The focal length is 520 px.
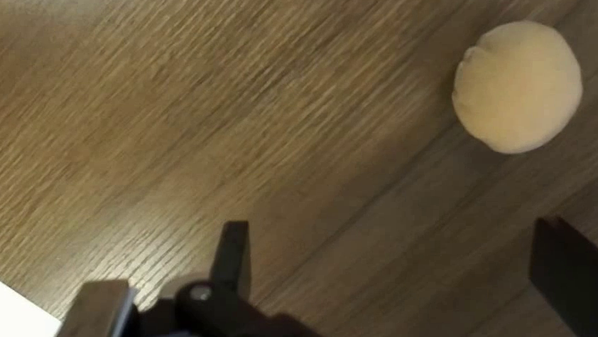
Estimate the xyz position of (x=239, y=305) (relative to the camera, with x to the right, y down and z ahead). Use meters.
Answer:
(-0.012, 0.029, 0.109)

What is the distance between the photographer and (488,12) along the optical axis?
216 mm

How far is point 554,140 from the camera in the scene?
0.239 m

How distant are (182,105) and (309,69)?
0.059 m

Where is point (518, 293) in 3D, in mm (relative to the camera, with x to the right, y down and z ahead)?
(117, 66, 274)

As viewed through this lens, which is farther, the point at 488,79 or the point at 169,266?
the point at 169,266

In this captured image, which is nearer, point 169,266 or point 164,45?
point 164,45

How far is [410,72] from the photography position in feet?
0.743

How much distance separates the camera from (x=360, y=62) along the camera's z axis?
8.86 inches

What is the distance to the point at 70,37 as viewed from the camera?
223 millimetres

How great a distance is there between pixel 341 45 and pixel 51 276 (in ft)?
0.614

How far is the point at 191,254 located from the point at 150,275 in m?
0.025

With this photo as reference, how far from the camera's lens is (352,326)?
28.4cm

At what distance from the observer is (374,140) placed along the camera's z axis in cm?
23.9

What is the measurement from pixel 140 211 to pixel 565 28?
8.21 inches

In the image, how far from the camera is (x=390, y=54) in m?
0.224

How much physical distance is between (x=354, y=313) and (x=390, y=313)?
0.020 metres

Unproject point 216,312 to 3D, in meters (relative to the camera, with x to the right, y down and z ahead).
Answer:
(-0.017, 0.030, 0.107)

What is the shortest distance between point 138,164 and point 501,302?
7.91 inches

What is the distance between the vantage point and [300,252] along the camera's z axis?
26.5 centimetres
